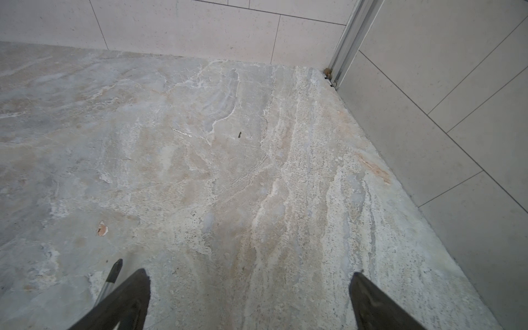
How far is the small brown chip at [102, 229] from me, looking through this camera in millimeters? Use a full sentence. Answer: The small brown chip at [102, 229] lies at roughly 156 mm from the camera.
